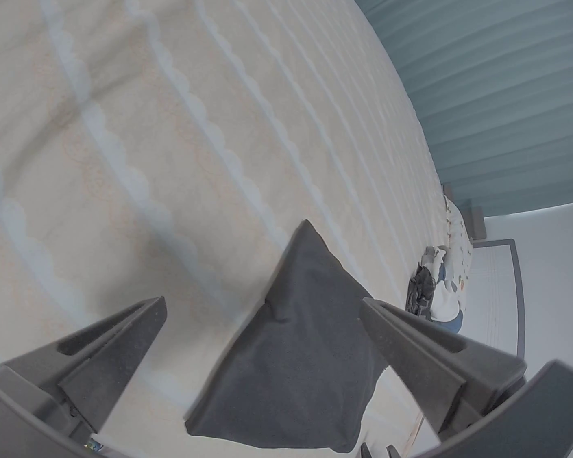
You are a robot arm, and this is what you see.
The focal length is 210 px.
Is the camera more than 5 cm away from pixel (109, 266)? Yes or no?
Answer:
yes
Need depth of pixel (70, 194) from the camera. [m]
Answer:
approximately 0.086 m
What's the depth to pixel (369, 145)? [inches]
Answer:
approximately 15.0 in
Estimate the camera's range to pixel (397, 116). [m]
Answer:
approximately 0.605 m
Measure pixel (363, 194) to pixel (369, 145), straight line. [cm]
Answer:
approximately 12.0 cm
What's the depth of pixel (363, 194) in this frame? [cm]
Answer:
approximately 33.5 cm
